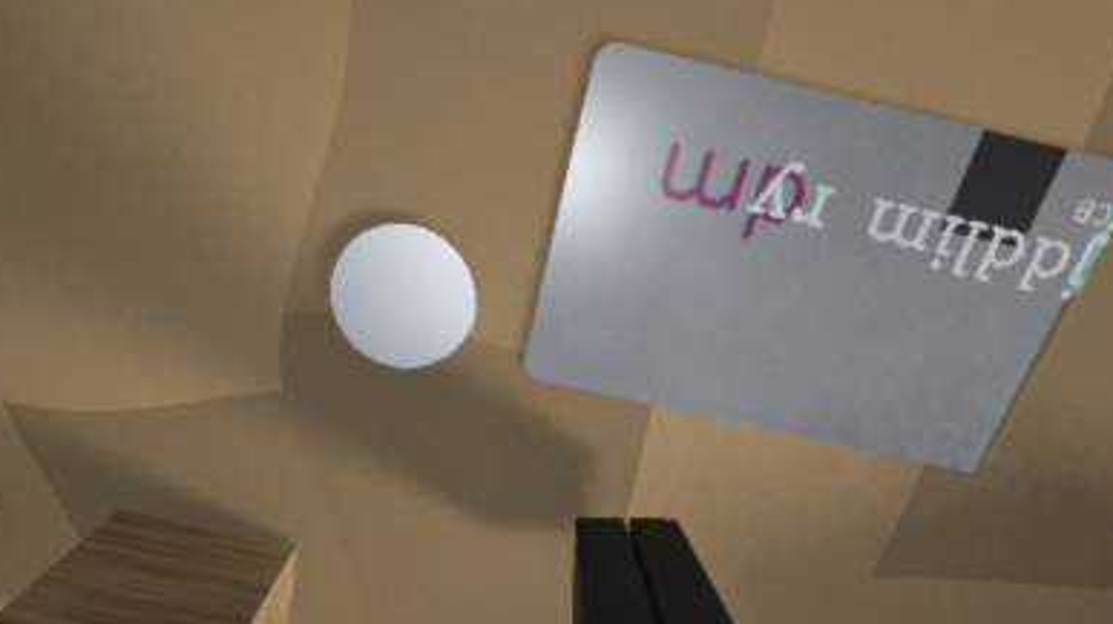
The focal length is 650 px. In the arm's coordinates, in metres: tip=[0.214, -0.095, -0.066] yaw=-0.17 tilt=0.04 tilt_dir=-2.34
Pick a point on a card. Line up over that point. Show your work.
Card: pixel (812, 260)
Going straight down, the gripper lands at: (617, 532)
Gap right in the image ≈ 0.028 m
Gap up in the image ≈ 0.054 m
Image right, in the arm's axes = (cos(yaw), sin(yaw)) = (cos(-0.17), sin(-0.17)) = (0.986, -0.169)
Image up, in the arm's axes = (-sin(yaw), cos(yaw)) = (0.169, 0.986)
Move = gap right * image right + gap up * image up = 0.028 * (0.986, -0.169) + 0.054 * (0.169, 0.986) = (0.037, 0.049) m
New position = tip + move = (0.214, -0.095) + (0.037, 0.049) = (0.251, -0.046) m
Distance to move = sqrt(0.037^2 + 0.049^2) = 0.061 m
Lined up before the move (within 0.02 m)? 0.061 >= 0.02, so no
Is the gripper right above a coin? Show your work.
Coin: pixel (404, 294)
Going straight down, the gripper lands at: (617, 532)
Gap right in the image ≈ -0.040 m
Gap up in the image ≈ 0.047 m
Image right, in the arm's axes = (cos(yaw), sin(yaw)) = (cos(-0.17), sin(-0.17)) = (0.986, -0.169)
Image up, in the arm's axes = (-sin(yaw), cos(yaw)) = (0.169, 0.986)
Move = gap right * image right + gap up * image up = -0.040 * (0.986, -0.169) + 0.047 * (0.169, 0.986) = (-0.031, 0.053) m
New position = tip + move = (0.214, -0.095) + (-0.031, 0.053) = (0.183, -0.042) m
Distance to move = sqrt((-0.031)^2 + 0.053^2) = 0.061 m
Lined up (within 0.02 m)? 0.061 >= 0.02, so no
